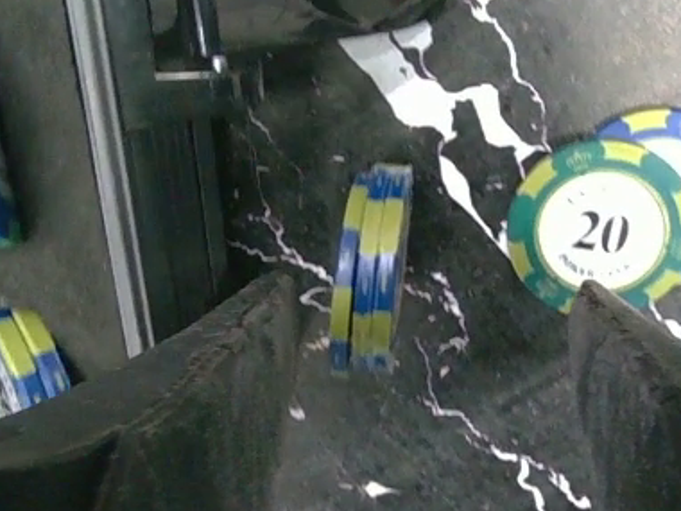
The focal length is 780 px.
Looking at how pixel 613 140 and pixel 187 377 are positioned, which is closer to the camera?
pixel 187 377

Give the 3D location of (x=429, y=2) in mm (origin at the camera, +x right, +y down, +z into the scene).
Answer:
(16, -44, 132)

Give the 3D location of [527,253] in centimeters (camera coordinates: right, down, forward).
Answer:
(4.0, 0.0, 16.2)

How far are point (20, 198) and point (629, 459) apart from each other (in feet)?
0.311

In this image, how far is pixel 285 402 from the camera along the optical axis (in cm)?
14.1

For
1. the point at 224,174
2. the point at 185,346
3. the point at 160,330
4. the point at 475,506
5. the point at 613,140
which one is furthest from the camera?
the point at 475,506

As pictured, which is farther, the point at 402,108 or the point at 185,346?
the point at 402,108

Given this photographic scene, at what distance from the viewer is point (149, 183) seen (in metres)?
0.125

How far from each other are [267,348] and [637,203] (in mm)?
81

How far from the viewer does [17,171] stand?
120 mm

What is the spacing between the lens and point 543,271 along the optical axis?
0.533 ft

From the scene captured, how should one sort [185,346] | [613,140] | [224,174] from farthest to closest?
1. [224,174]
2. [613,140]
3. [185,346]

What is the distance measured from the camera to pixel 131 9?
0.110 metres

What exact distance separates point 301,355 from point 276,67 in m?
0.067

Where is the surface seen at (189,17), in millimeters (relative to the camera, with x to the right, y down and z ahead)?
(-21, -34, 113)

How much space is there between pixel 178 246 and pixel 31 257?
0.93 inches

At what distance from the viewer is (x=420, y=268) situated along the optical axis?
0.173 metres

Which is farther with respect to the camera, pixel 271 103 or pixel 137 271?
pixel 271 103

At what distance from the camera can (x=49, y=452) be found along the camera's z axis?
0.069m

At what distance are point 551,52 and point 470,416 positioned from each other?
88 millimetres

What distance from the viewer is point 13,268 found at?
5.03 inches

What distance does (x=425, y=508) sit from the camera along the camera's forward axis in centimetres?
19.9

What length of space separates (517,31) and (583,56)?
14 mm
